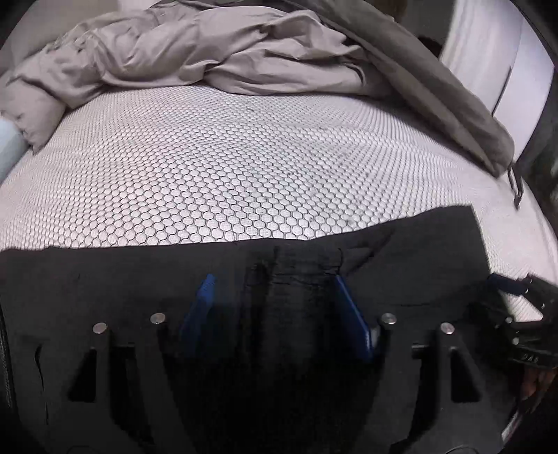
Relative to the camera, the crumpled grey duvet at (244, 52) sits at a depth of thirty-three centimetres.
From the look of it, the point at (237, 269) is fourteen centimetres from the camera.
distance from the crumpled grey duvet at (244, 52) to the point at (237, 269) is roughly forty-two centimetres
The distance from the camera to the point at (145, 258) comes out to fourteen centimetres.
From the lens, the point at (132, 206) is about eighteen centimetres away.
